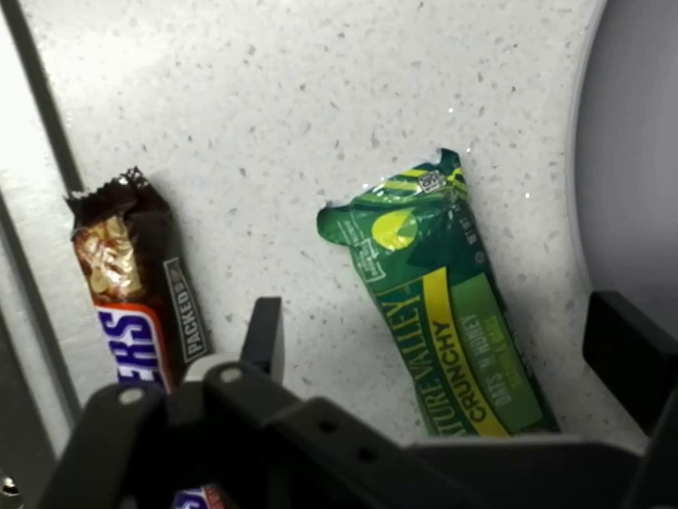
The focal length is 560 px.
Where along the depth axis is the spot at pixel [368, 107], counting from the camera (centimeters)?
Around 19.4 centimeters
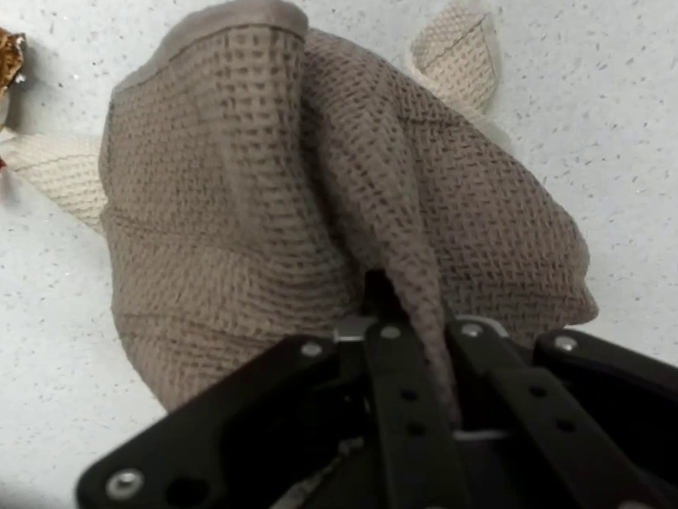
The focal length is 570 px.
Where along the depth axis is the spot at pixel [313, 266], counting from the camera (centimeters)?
Around 15.3 centimeters
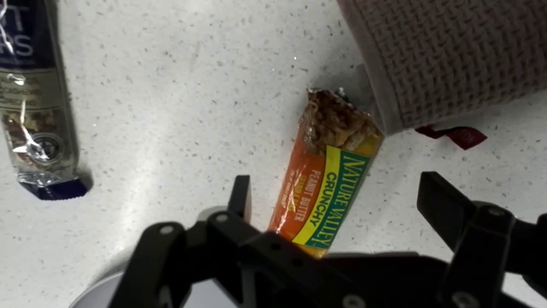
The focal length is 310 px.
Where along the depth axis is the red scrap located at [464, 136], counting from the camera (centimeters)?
Around 17.0 centimeters
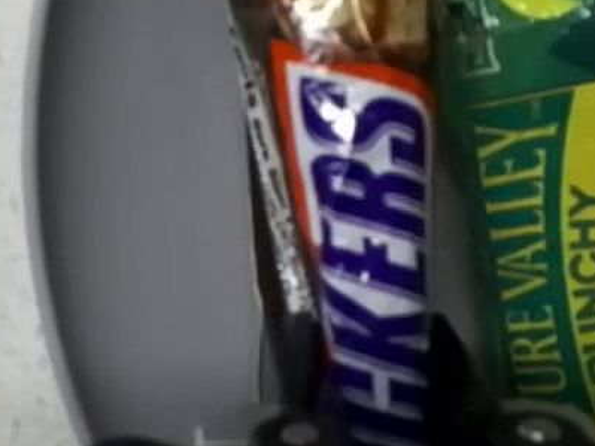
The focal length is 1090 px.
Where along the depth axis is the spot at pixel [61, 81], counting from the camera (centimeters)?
Around 17.4 centimeters
